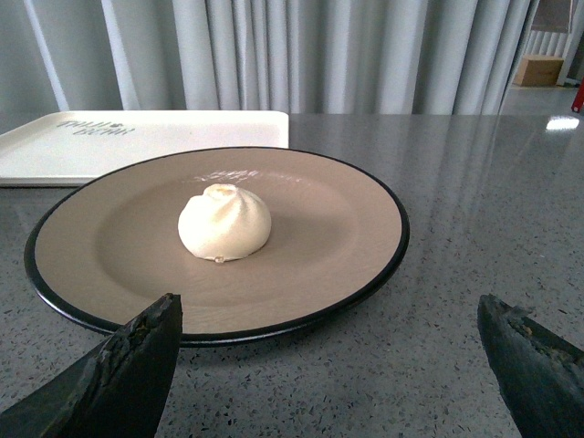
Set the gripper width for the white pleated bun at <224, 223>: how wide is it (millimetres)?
roughly 59 mm
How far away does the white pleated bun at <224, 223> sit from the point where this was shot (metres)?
About 0.218 m from the camera.
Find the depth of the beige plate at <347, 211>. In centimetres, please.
I'd estimate 26.0 cm.
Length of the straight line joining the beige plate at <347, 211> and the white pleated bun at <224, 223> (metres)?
It's about 0.090 m.
